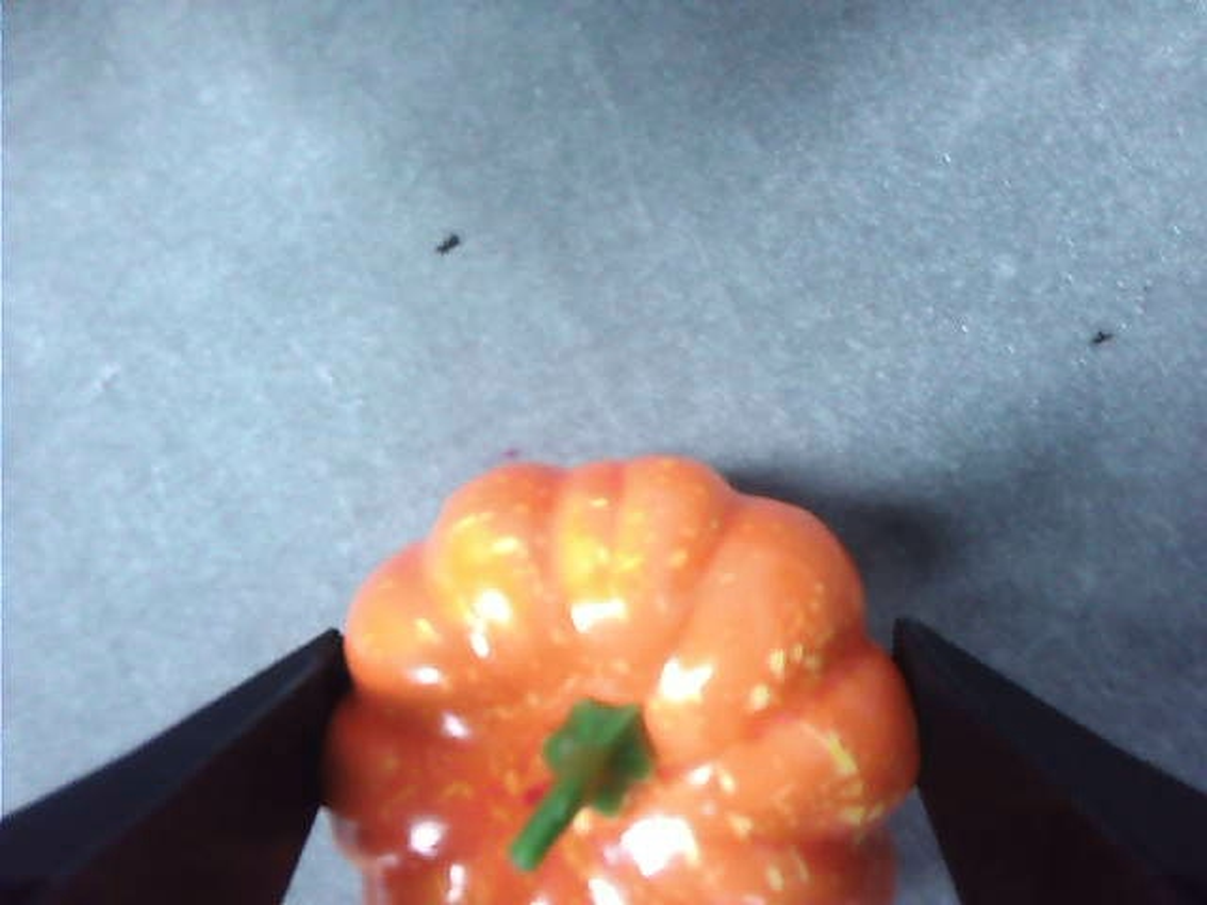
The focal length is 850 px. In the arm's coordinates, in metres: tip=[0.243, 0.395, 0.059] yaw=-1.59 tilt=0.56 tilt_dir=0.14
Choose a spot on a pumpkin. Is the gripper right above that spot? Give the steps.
Pumpkin: pixel (625, 689)
Spot straight below the gripper: (625, 653)
Gap right in the picture ≈ 0.003 m
Gap up in the picture ≈ -0.003 m
Picture right, in the arm's axes = (cos(yaw), sin(yaw)) = (cos(-1.59), sin(-1.59)) = (-0.019, -1.000)
Picture up, in the arm's axes = (-sin(yaw), cos(yaw)) = (1.000, -0.019)
Move = gap right × picture right + gap up × picture up = 0.003 × (-0.019, -1.000) + (-0.003) × (1.000, -0.019) = (-0.003, -0.003) m
New position = tip + move = (0.243, 0.395) + (-0.003, -0.003) = (0.240, 0.392) m
Distance to move = √((-0.003)² + (-0.003)²) = 0.004 m
Lined up (within 0.02 m)? 0.004 < 0.02, so yes
